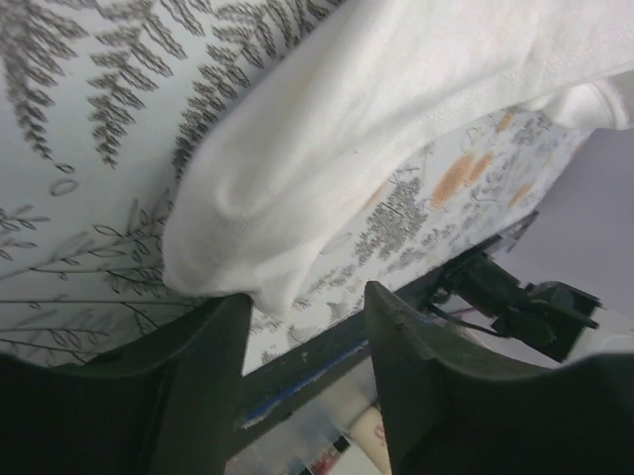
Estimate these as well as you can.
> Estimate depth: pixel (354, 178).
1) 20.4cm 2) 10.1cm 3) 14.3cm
3
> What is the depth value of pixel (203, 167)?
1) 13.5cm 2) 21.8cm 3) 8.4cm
3
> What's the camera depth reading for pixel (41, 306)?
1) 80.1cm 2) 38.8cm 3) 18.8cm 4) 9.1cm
4
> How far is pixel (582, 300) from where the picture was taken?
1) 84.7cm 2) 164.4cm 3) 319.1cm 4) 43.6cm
4
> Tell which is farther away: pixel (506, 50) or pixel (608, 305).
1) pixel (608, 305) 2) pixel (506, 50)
1
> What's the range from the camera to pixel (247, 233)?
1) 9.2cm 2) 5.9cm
1
